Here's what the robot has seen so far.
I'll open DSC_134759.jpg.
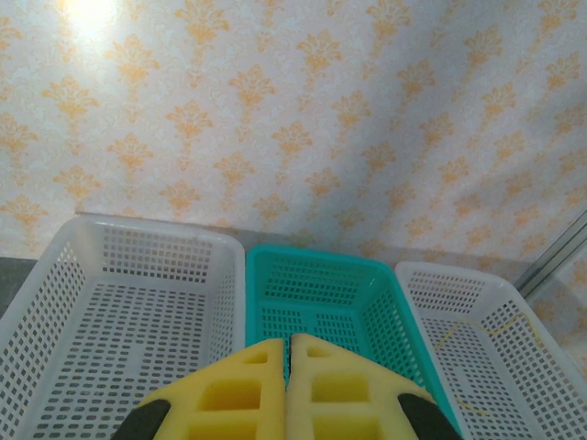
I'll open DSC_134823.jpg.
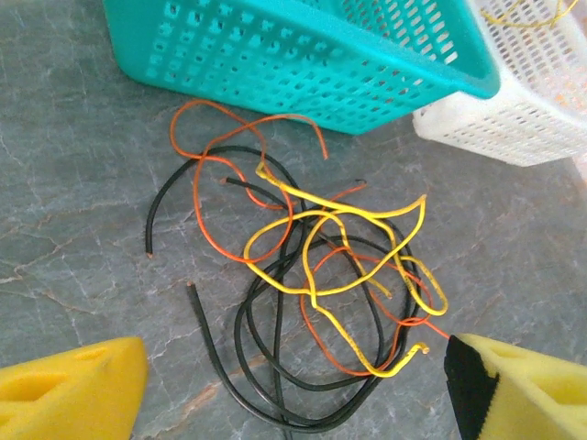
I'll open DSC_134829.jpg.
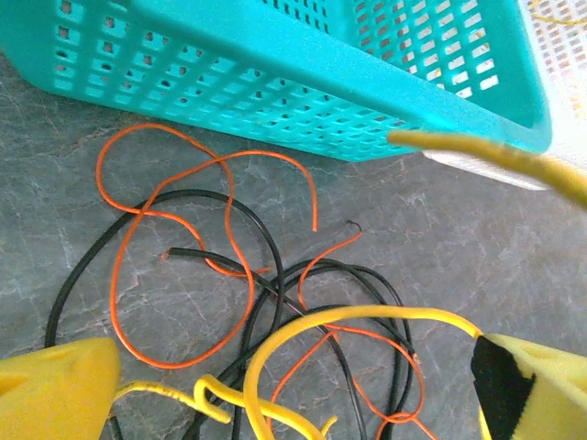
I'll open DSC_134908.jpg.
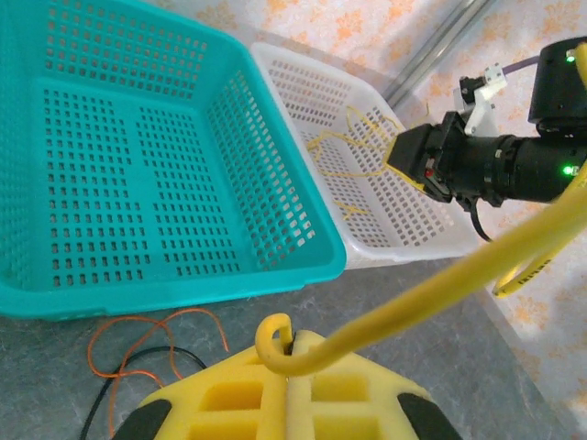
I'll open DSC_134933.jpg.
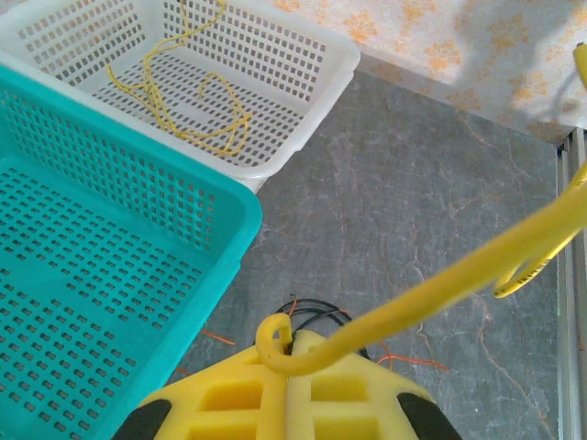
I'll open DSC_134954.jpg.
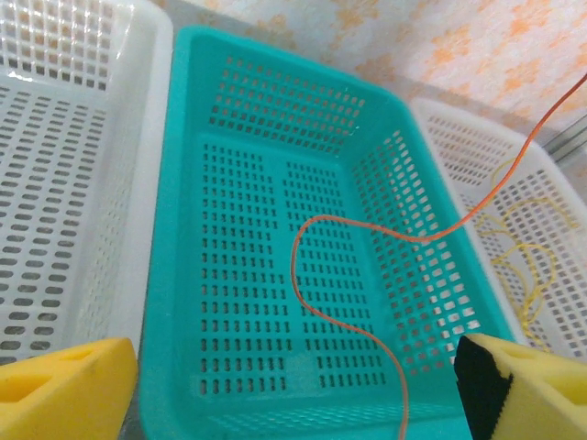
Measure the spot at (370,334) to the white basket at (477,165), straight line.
I get 13.6 in.
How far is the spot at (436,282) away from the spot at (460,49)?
About 12.2 in, straight-line.
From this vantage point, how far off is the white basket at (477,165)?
Somewhere near 21.3 in.
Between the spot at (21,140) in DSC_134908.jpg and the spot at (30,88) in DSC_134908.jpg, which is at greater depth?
The spot at (30,88) in DSC_134908.jpg is more distant.
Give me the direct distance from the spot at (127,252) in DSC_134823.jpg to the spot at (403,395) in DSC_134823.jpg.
Somewhere around 7.4 in.
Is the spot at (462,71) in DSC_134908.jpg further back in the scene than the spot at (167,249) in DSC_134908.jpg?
Yep
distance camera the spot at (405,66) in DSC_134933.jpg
Roughly 24.5 in from the viewpoint.
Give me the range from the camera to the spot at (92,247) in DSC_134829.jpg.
I'd estimate 5.7 in.
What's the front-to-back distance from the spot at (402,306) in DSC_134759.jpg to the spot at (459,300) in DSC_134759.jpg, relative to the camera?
Approximately 5.7 in.
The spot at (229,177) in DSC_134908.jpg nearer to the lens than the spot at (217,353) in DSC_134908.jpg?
Nope
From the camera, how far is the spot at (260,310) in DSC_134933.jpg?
13.9 in or so.
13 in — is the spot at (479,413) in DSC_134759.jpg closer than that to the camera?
Nope
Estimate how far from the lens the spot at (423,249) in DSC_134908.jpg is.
That's 15.4 in.
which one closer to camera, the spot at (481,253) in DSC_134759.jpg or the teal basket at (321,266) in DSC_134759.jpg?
Going with the teal basket at (321,266) in DSC_134759.jpg.
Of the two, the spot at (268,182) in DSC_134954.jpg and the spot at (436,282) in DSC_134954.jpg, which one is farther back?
That's the spot at (268,182) in DSC_134954.jpg.
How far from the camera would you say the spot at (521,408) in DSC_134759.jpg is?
That's 23.7 in.
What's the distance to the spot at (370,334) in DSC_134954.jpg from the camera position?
The spot at (370,334) in DSC_134954.jpg sits about 13.4 in away.
